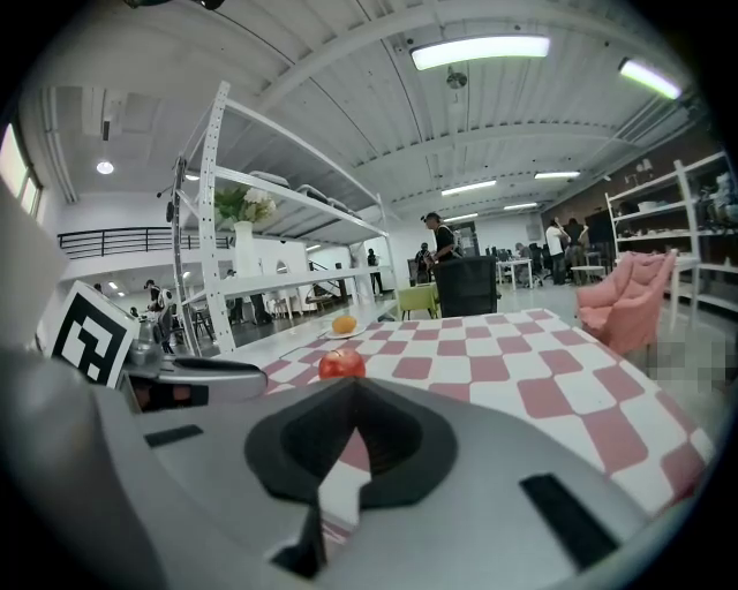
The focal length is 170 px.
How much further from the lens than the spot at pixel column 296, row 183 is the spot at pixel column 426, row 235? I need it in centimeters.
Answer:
334
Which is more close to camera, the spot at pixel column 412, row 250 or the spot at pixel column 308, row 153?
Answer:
spot at pixel column 308, row 153
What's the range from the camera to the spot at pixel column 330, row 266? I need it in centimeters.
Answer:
473
